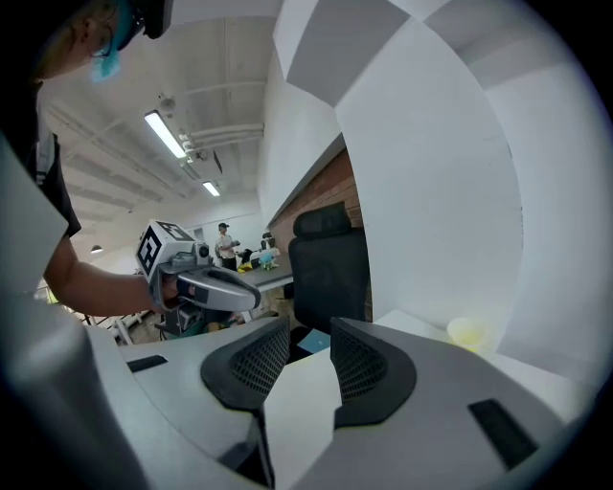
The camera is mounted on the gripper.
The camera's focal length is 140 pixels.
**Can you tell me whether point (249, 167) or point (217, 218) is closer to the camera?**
point (249, 167)

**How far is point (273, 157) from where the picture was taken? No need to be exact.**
156 centimetres

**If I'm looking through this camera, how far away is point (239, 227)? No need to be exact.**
397 centimetres

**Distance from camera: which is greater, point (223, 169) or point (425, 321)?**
point (223, 169)

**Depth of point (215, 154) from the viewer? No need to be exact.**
219 centimetres

